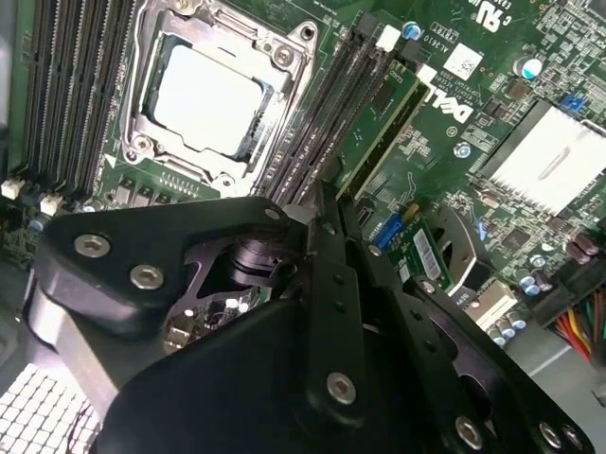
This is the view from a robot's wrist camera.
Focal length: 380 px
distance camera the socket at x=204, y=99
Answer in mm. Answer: About 173 mm.
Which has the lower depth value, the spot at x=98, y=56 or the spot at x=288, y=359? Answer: The spot at x=288, y=359.
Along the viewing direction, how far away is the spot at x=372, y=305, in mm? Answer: About 104 mm.
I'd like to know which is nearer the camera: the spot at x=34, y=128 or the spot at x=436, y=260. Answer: The spot at x=436, y=260.
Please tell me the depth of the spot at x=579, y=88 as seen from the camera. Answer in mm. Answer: About 168 mm.
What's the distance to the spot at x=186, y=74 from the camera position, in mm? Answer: About 167 mm.
